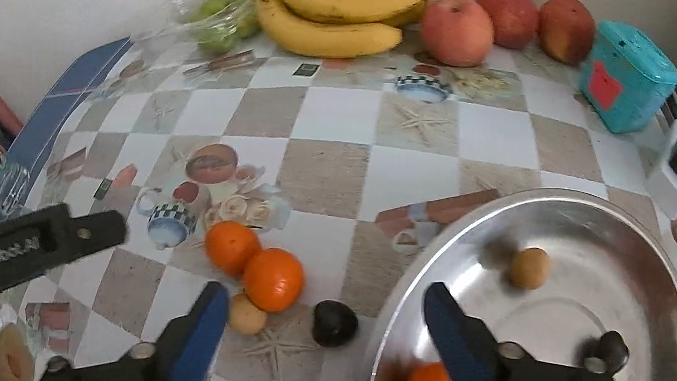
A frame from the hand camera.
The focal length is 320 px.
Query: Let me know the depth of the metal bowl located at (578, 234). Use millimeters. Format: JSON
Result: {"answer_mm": 158}
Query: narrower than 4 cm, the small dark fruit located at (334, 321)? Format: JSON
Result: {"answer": true}
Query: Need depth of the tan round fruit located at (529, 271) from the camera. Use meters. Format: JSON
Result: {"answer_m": 0.152}
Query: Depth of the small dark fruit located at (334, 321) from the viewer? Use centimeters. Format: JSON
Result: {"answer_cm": 16.1}
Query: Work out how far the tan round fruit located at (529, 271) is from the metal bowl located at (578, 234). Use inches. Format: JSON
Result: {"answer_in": 2.1}
